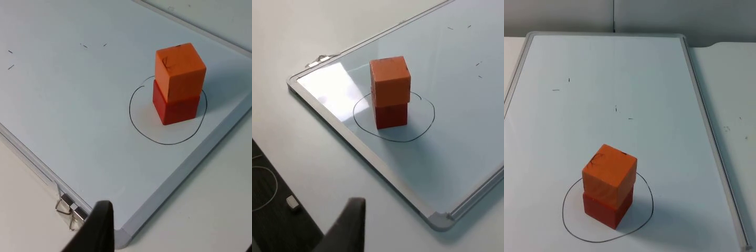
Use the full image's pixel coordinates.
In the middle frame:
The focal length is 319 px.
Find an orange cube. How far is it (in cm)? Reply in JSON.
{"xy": [390, 78], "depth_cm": 43.9}
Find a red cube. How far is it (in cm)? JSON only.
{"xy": [390, 113], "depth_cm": 49.2}
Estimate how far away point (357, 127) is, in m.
0.52
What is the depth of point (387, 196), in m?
0.45
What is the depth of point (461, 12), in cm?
75.1
